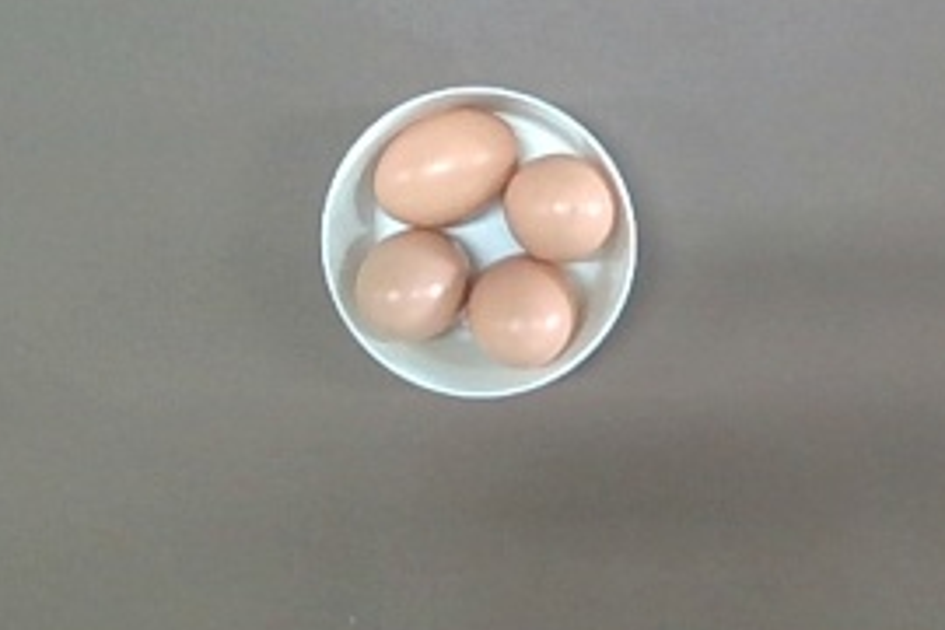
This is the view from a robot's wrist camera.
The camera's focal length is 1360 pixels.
Planning a pinch grasp on the bowl: how wide is it? The bowl measures 12.0 cm across.
would the brown egg at (523, 313) be more than 2.3 cm across yes
Where along the depth axis is the bowl, counting from the camera? The camera sees the bowl at a depth of 52.4 cm.
I want to know how far the bowl at (442, 365) is from the brown egg at (523, 313). As the crow flies, the bowl at (442, 365) to the brown egg at (523, 313) is 4.1 cm.
